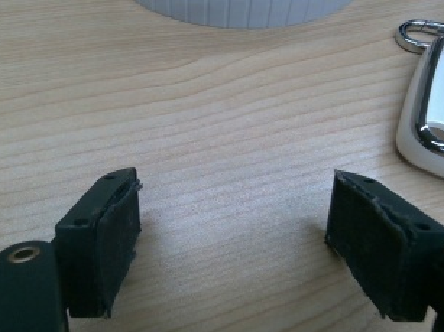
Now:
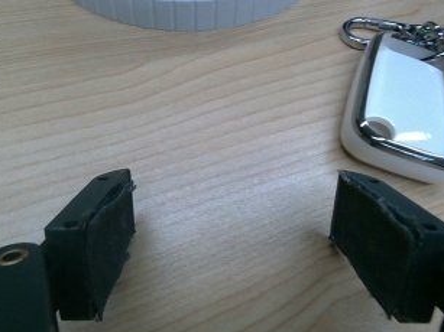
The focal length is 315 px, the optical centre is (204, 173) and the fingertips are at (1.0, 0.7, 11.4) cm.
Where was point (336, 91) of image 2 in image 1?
[391, 94]
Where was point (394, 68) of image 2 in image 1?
out of view
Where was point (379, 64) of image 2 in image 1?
[441, 68]
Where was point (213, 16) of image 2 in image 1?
[266, 15]
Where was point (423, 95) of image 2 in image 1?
out of view
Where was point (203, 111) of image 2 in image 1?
[254, 109]
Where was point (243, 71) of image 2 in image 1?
[295, 70]
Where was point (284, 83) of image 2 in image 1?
[336, 84]
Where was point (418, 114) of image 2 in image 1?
out of view
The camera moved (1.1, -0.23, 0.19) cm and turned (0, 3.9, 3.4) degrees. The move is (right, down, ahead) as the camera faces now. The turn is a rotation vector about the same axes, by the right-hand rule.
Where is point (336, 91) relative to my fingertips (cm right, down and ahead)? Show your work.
In image 1: (391, 94)
Lens distortion: small
Corrected for the turn = (391, 94) rotated by (0, -3.9, -3.4) degrees = (358, 87)
Disparity in x = 358 − 336 = 22 px
Pixels from centre = 358 − 204 = 154 px
Depth = (focal length × move right − pixels from centre × move ahead) / disparity = (315 × 1.1 − 154 × 0.19) / 22 = (346.5 − 29.26) / 22 = 317.24 / 22 = 14.4 cm
Right of the camera = (x − centre x) × depth / focal length = (336 − 204) × 14.4 / 315 = 6.0 cm
Down from the camera = (y − centre y) × depth / focal length = (91 − 173) × 14.4 / 315 = -3.7 cm
From the fingertips = (right, down, depth) − fingertips = (6.0, -3.7, 14.4) − (1.0, 0.7, 11.4) = (5.0, -4.4, 3.0) cm
Between the fingers? no
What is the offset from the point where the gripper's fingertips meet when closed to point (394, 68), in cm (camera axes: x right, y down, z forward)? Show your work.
In image 1: out of view, so can't triangulate
Estimated depth ≈ 13.3 cm
Right of the camera = (x − centre x) × depth / focal length = (394 − 204) × 13.3 / 315 = 8.0 cm
Down from the camera = (y − centre y) × depth / focal length = (68 − 173) × 13.3 / 315 = -4.4 cm
From the fingertips = (right, down, depth) − fingertips = (8.0, -4.4, 13.3) − (1.0, 0.7, 11.4) = (7.0, -5.1, 1.9) cm
Between the fingers? no
